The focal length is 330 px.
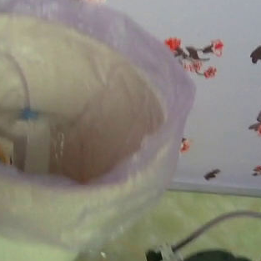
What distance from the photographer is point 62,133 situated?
484mm

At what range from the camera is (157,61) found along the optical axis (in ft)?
1.282

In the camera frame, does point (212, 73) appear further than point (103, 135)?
Yes

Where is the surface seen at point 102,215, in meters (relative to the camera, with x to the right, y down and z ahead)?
(-0.023, 0.068, 0.257)

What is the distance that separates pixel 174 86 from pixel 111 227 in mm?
164

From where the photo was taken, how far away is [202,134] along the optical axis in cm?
68.4

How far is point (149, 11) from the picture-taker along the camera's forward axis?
471 millimetres

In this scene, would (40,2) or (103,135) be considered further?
(103,135)

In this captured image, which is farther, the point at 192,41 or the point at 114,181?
the point at 192,41

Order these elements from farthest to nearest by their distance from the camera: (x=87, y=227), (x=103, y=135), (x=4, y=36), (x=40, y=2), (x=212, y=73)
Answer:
(x=212, y=73) → (x=103, y=135) → (x=40, y=2) → (x=4, y=36) → (x=87, y=227)

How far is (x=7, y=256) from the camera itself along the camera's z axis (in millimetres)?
292

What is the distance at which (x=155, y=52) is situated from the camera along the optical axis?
15.45 inches

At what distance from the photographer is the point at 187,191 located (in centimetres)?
75.4

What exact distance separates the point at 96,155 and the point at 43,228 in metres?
0.239

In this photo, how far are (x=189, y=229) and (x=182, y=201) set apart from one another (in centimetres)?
7.0

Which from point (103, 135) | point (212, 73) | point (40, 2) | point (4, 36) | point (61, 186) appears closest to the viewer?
point (61, 186)

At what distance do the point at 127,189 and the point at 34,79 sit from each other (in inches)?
10.51

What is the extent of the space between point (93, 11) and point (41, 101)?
0.483 ft

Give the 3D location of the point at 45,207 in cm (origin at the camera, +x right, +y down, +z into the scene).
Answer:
(-6.2, 5.6, 23.1)

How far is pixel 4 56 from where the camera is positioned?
1.349 feet

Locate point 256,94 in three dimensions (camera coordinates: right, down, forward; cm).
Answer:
(23.1, -6.5, 64.1)

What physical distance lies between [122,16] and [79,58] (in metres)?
0.083

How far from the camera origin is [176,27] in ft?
1.640
